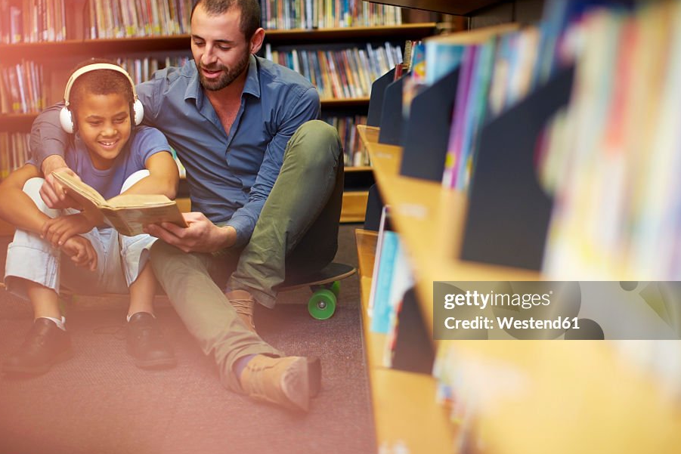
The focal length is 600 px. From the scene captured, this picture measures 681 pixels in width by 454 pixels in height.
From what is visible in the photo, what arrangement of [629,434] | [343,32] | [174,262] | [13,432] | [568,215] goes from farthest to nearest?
[343,32]
[174,262]
[13,432]
[568,215]
[629,434]

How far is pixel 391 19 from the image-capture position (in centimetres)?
306

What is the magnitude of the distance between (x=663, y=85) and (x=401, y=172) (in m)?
0.50

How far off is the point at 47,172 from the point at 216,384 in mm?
704

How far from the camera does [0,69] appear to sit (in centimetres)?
313

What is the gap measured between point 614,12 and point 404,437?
0.58 metres

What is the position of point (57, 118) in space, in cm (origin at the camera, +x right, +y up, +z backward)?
(-80, 31, -172)

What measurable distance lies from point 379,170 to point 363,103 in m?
2.37

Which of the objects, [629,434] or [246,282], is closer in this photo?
[629,434]

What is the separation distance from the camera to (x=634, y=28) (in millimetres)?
423

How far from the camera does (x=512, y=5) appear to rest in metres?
1.43

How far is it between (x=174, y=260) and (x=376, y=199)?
1.90ft

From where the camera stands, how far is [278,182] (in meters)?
1.58

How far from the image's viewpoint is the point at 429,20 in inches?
121

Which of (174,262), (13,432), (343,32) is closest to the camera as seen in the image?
(13,432)

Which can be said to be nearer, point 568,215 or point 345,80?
point 568,215

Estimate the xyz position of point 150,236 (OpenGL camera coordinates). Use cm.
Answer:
(-50, -2, -158)

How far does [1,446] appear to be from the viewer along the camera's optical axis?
116cm

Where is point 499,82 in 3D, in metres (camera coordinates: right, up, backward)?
(0.20, 0.18, -0.74)

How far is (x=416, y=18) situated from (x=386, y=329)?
92.4 inches

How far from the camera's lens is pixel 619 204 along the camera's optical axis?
46cm

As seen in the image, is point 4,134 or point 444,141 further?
point 4,134

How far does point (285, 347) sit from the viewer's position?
1.54 metres
